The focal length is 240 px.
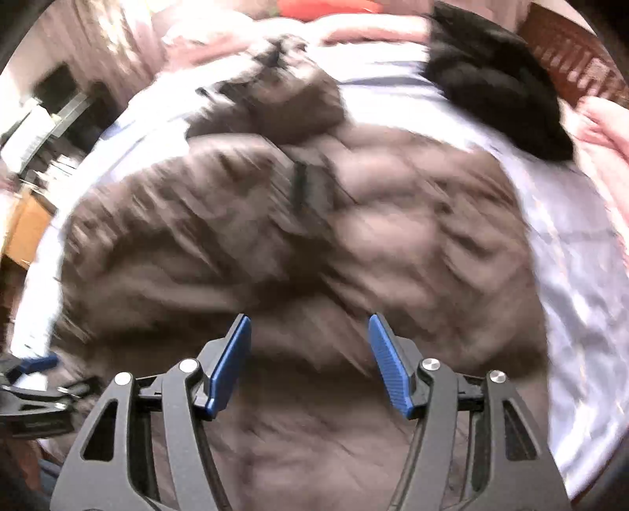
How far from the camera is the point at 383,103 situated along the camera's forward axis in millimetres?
410

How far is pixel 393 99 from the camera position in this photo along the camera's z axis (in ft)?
1.365

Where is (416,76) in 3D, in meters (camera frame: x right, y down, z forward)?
(0.279, -0.484, 0.465)

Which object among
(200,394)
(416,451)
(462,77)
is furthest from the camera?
(462,77)

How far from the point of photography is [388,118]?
381 mm

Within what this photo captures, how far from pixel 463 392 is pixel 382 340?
4.2 cm

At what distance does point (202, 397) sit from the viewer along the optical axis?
6.0 cm

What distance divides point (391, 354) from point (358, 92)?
0.532m

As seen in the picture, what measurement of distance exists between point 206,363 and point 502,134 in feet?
1.964

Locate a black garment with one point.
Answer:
(499,90)

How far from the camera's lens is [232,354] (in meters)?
0.086

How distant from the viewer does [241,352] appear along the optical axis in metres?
0.097

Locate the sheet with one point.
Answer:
(582, 315)

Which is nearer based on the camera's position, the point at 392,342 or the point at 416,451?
the point at 416,451

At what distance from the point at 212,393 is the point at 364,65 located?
776mm

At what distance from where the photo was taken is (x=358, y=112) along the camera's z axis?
0.396 m

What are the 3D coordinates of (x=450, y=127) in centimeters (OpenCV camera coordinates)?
(26.7, -25.1, 36.2)

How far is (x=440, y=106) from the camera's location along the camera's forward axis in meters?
0.400
